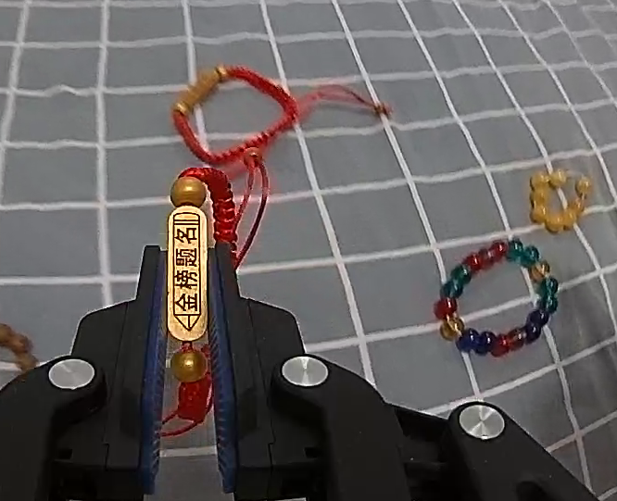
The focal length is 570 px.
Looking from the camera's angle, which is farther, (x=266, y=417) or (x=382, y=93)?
(x=382, y=93)

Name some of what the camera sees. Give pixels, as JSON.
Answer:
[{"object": "gold-plate red cord bracelet", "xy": [189, 279]}]

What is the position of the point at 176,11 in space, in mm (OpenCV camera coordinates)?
(-78, -144, 316)

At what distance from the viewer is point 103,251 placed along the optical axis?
230 millimetres

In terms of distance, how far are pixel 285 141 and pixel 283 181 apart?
0.025 meters

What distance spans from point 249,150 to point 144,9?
0.126m

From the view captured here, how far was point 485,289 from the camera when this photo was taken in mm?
267

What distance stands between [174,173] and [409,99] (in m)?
0.144

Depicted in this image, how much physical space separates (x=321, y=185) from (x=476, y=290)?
9.1 centimetres

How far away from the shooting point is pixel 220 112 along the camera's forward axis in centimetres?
28.2

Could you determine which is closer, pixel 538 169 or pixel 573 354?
pixel 573 354

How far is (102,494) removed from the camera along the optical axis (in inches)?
2.67

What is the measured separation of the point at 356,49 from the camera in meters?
0.329

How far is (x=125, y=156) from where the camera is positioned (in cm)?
25.6

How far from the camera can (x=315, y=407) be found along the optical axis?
75mm

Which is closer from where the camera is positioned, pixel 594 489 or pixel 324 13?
pixel 594 489

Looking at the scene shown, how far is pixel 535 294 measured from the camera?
0.273 m

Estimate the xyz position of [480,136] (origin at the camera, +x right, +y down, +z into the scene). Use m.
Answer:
(0.100, -0.061, 0.313)
